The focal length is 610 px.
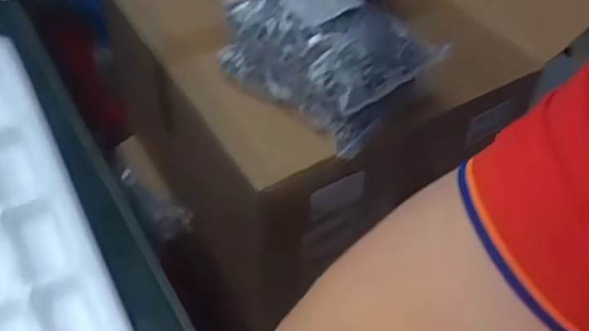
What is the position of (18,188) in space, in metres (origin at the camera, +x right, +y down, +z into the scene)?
(-0.162, 0.013, 0.365)

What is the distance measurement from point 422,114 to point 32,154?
1.380 ft

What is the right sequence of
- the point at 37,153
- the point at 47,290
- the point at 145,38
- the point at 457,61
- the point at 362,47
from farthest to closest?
the point at 145,38
the point at 457,61
the point at 362,47
the point at 37,153
the point at 47,290

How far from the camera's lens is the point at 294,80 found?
602 mm

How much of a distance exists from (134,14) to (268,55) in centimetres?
24.9

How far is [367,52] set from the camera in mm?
566

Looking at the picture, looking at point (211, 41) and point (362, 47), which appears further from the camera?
point (211, 41)

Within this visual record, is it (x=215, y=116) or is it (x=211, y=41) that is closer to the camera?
(x=215, y=116)

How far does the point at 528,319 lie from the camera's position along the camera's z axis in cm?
27.8

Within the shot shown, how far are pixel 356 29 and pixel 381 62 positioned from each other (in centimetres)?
4.7

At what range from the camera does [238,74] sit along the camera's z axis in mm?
644

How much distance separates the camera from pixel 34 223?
356 mm

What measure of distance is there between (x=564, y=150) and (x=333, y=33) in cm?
34.6

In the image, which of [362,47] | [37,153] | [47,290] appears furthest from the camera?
[362,47]

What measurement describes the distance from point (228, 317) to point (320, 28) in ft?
1.258

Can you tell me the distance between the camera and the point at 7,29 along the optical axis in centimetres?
55.4

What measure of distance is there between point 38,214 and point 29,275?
3.5cm

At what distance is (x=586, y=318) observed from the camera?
261mm

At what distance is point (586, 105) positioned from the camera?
0.845ft

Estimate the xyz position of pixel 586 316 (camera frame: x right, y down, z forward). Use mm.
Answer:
(127, 66, 260)

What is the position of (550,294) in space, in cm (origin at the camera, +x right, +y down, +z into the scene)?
(11.5, 5.8, 27.1)

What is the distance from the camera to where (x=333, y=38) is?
1.878ft

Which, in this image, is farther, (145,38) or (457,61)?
(145,38)
